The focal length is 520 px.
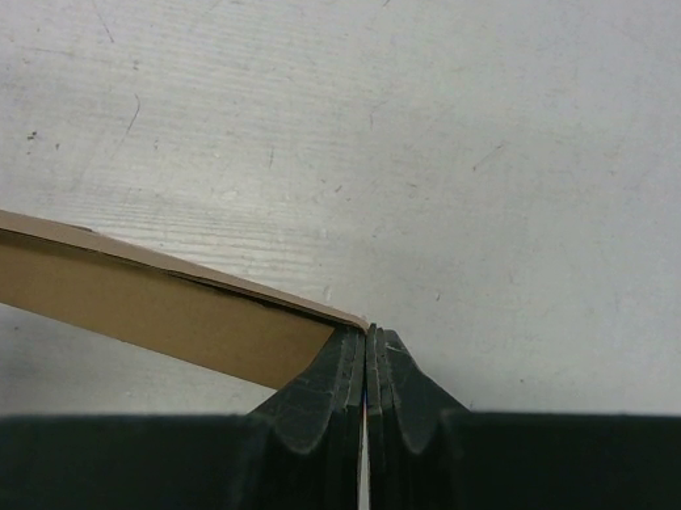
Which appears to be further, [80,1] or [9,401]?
[80,1]

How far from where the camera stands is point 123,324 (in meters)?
0.165

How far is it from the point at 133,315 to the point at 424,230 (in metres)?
0.142

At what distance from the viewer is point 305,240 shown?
0.248 metres

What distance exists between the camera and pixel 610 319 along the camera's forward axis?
255 mm

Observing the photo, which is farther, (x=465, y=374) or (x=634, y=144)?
(x=634, y=144)

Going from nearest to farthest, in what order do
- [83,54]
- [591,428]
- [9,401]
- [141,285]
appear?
1. [591,428]
2. [141,285]
3. [9,401]
4. [83,54]

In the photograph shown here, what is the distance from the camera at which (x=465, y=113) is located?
263 mm

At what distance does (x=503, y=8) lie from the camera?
0.273 m

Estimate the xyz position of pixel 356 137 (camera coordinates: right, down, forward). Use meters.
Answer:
(0.008, -0.059, 0.257)

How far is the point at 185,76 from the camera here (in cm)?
25.4

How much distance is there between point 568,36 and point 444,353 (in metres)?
0.185

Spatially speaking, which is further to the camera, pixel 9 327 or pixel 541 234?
pixel 541 234

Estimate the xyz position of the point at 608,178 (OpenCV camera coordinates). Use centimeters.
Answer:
(14.1, -4.0, 26.5)

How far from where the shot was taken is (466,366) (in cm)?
24.6

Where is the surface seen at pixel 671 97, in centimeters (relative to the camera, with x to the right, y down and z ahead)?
(18.3, -8.7, 27.4)

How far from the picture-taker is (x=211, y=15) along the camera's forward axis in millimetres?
260

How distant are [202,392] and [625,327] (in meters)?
0.209

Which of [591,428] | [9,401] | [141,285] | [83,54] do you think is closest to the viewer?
[591,428]

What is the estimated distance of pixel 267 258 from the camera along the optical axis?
0.806 feet

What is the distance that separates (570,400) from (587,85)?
0.166 meters

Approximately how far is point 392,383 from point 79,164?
0.209 meters

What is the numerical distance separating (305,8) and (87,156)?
0.129 metres
